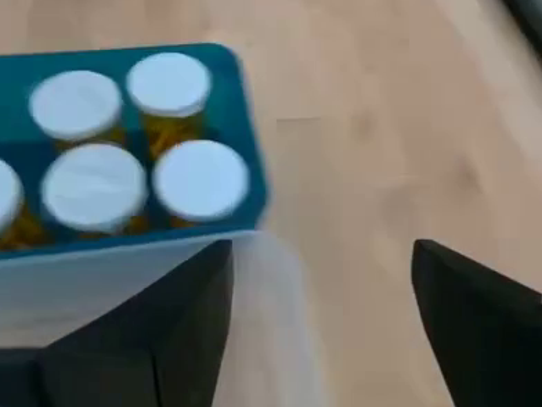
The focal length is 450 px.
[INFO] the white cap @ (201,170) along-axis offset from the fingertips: 0.114 m.
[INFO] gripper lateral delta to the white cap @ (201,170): 0.049 m left.
